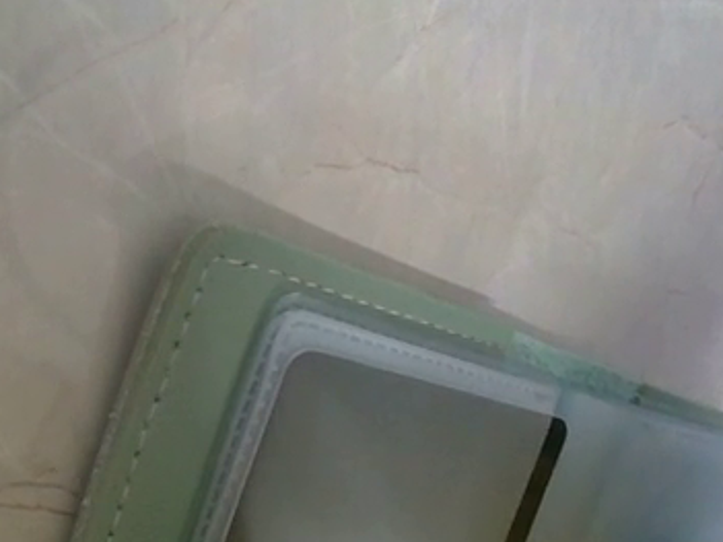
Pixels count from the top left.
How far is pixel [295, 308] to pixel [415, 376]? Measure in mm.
About 22 mm.
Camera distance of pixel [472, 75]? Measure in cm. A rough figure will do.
About 11 cm.
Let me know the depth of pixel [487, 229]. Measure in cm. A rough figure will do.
About 12 cm.
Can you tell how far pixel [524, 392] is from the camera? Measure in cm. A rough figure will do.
About 12 cm.
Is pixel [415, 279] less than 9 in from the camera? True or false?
True.
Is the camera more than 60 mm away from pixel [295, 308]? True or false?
True.
